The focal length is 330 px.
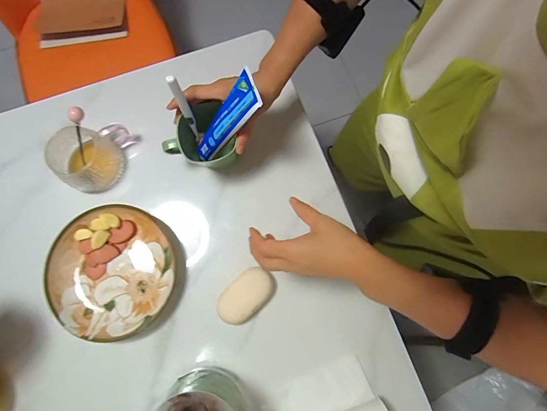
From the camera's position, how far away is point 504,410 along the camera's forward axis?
29.13 inches

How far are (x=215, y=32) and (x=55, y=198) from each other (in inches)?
50.51

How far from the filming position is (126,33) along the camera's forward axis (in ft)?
2.982

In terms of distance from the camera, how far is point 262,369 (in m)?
0.516

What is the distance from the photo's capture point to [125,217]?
52.2cm

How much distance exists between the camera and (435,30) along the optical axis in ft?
0.815

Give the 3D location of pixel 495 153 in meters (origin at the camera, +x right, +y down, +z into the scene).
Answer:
(0.154, -0.037, 0.243)

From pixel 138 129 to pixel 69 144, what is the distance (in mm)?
122

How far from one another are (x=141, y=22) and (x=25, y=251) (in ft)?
2.761

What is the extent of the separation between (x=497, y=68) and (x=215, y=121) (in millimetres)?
329

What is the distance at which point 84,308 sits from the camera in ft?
1.656

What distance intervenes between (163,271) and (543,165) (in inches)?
18.65

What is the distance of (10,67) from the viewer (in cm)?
146.2

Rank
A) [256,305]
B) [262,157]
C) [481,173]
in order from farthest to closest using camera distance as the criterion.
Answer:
1. [262,157]
2. [256,305]
3. [481,173]

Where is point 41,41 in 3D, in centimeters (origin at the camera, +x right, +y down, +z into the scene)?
(-66.1, -46.6, 88.0)

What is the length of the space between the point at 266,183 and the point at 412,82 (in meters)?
0.314

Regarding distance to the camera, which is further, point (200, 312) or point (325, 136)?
point (325, 136)

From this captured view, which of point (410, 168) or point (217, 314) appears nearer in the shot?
point (410, 168)

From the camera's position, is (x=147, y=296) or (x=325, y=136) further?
(x=325, y=136)

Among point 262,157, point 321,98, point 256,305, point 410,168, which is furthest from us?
point 321,98

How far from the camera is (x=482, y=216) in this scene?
0.884 feet

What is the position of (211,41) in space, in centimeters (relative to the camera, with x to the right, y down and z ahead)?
(-30.7, -80.3, 156.8)

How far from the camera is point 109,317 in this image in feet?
1.651
